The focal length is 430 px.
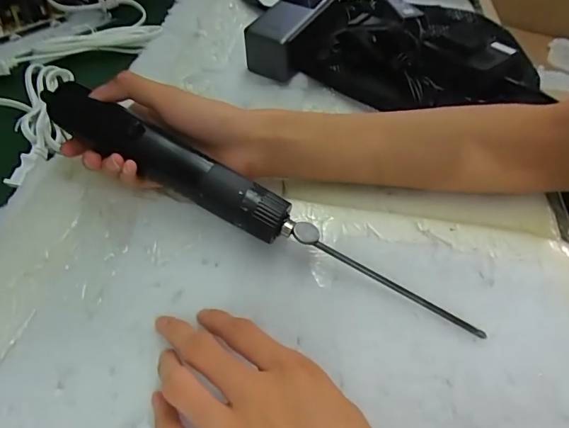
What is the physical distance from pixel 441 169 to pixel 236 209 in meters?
0.174

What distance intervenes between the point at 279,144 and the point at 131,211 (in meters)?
0.125

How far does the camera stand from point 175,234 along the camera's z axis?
1.044 feet

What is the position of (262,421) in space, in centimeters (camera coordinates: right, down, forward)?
(-1.0, 9.4, 19.4)

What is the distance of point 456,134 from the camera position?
34.7 cm

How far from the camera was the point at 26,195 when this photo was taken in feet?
1.080

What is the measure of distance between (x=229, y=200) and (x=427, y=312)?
15.6 cm

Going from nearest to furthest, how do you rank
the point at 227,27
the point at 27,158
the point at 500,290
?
the point at 500,290, the point at 27,158, the point at 227,27

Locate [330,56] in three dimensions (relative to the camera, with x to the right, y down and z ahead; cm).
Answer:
(5.0, -17.1, 46.5)

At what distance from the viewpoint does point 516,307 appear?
30.0cm

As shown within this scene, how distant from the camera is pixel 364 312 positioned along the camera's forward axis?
0.290m

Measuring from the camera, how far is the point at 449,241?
325mm

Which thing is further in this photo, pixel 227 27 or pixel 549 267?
pixel 227 27

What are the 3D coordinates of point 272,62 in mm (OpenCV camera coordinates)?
(-13, -166, 470)

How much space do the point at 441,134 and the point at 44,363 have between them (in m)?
0.325

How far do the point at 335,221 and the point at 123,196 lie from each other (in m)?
0.166

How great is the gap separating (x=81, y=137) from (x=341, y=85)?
271 mm

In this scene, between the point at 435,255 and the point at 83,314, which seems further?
the point at 435,255

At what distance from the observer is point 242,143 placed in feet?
1.077

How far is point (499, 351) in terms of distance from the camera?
0.918 ft

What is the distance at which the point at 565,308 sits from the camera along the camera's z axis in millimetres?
301

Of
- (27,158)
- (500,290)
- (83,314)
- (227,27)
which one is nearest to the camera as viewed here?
(83,314)
